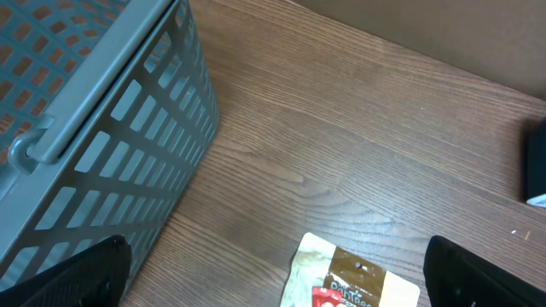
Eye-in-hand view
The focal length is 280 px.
gripper move toward the snack bag @ (327, 268) = right 7 centimeters; down 21 centimeters; forward 18 centimeters
fingertips to the grey slatted basket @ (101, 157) along approach axis = 8 centimeters
fingertip-to-grey slatted basket lateral offset = left 11 centimeters
